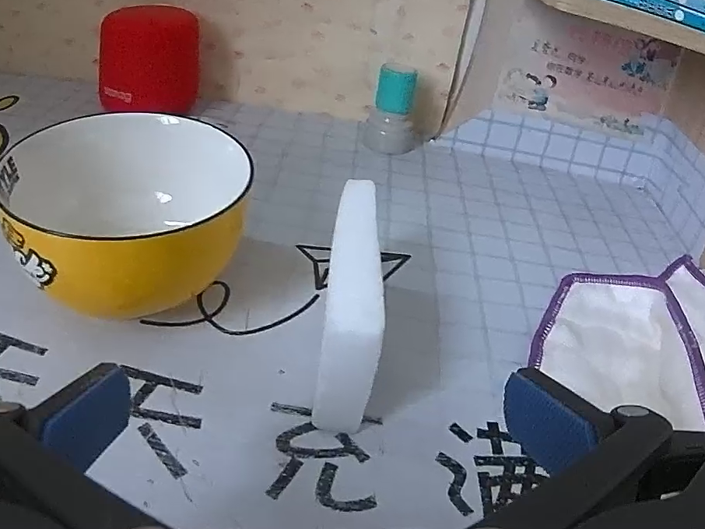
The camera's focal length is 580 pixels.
Which side of the white foam sponge block at (356, 279) is the inner side, facing the red speaker, in the image, left or right?
Answer: Left.
To keep a tool well away from the white foam sponge block at (356, 279), on which side of the red speaker should it wait, right or left in the image?
Answer: Left.
Splitting the image down the middle, would the left piece hold less or more of the bowl at (122, 212) than the right piece?
Answer: More.
If a second camera were placed far out along the first camera's view direction, facing back at it, which object would it see as closer, the red speaker or the white foam sponge block at (356, 279)?
Answer: The red speaker.
Suppose you stand behind the camera facing the same way. Which shoulder, left or right, is the bowl at (122, 212) closer to?
Answer: Left.
